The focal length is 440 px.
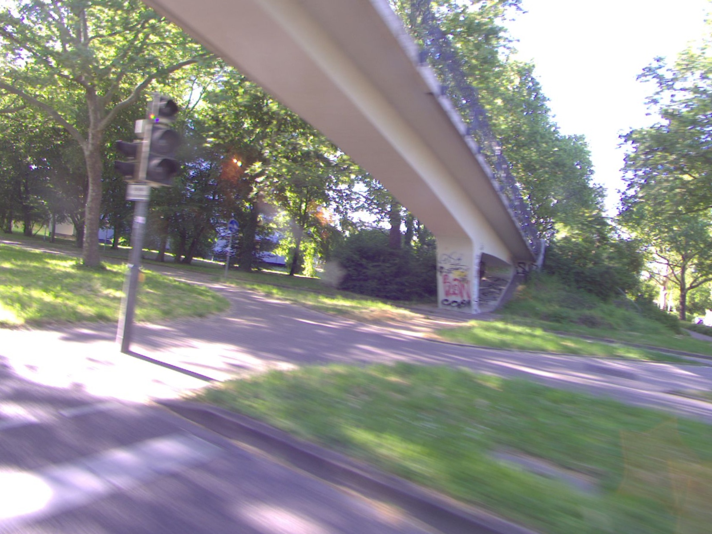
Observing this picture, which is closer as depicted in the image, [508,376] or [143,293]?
[508,376]

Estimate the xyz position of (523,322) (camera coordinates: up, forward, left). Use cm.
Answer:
(-217, 1738, -682)

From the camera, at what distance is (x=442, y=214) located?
48.5ft

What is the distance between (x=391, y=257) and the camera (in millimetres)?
22982

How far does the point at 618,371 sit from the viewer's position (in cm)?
921

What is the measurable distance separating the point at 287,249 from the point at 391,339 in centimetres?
2553

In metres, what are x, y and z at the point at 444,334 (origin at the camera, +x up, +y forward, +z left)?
(-1.65, 11.01, -2.27)

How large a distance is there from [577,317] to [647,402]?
13058mm

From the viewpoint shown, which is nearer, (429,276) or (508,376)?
(508,376)

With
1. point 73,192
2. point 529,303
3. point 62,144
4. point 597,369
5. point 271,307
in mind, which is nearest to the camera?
point 597,369

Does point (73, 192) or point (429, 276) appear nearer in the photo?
point (429, 276)

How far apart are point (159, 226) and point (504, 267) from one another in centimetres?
2146

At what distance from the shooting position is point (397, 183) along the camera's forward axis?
1290 cm

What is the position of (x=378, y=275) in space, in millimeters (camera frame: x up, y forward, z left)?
(-388, 21075, -1085)

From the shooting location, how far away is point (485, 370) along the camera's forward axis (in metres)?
6.81

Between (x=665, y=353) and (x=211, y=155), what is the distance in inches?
1078

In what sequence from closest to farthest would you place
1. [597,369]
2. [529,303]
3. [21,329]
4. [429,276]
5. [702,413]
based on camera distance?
[702,413] < [21,329] < [597,369] < [529,303] < [429,276]

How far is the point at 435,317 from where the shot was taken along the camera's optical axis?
1659 cm

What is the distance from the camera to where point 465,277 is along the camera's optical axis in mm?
18236

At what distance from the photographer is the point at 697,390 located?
300 inches

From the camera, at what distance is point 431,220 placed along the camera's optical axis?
52.0 ft

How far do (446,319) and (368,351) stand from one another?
29.1ft

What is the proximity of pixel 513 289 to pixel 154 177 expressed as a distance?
22.2m
